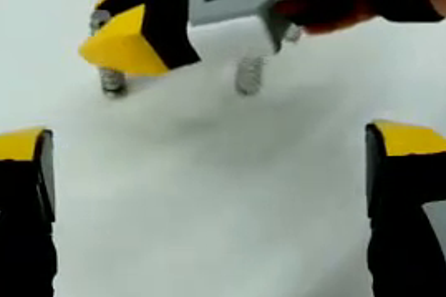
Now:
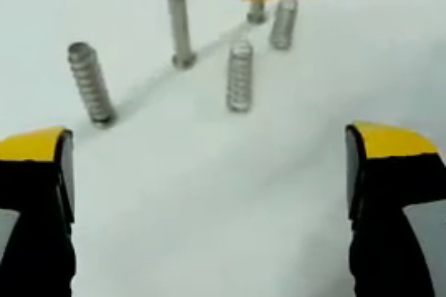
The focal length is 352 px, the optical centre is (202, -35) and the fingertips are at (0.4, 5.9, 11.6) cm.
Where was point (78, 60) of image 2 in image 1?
[98, 27]
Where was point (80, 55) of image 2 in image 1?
[100, 23]
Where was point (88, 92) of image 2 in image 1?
[103, 60]
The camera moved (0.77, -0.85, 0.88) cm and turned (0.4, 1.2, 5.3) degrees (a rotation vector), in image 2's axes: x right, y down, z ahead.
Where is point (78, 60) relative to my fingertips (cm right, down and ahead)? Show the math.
Match in image 1: (98, 27)
Lens distortion: too large to triangulate
Estimated depth: about 16.5 cm
Right of the camera: about -6.2 cm
Down from the camera: about 4.8 cm
Offset = (right, down, depth) - fingertips = (-6.2, 4.8, 16.5) - (0.4, 5.9, 11.6) = (-6.6, -1.1, 4.9) cm
Would closing now pinch that exact spot? no
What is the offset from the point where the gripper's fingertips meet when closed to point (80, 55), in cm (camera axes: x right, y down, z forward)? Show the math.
Match in image 1: (100, 23)
Lens distortion: too large to triangulate
Estimated depth: about 16.5 cm
Right of the camera: about -6.1 cm
Down from the camera: about 4.5 cm
Offset = (right, down, depth) - fingertips = (-6.1, 4.5, 16.5) - (0.4, 5.9, 11.6) = (-6.5, -1.4, 4.9) cm
Would closing now pinch that exact spot? no
